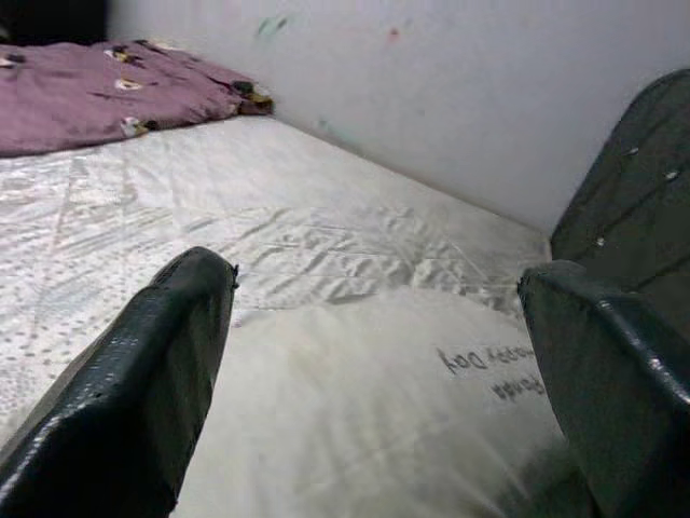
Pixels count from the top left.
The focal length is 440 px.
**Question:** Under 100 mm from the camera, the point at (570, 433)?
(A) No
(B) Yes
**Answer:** B

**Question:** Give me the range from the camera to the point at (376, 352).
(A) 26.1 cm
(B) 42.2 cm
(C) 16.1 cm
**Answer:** B

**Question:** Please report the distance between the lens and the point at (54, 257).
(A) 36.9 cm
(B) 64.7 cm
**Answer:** B

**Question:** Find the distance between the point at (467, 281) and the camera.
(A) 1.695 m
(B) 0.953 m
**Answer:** B

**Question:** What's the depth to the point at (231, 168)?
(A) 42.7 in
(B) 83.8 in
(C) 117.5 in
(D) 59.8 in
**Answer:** A

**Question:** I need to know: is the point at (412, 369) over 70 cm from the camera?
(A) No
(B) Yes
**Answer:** A

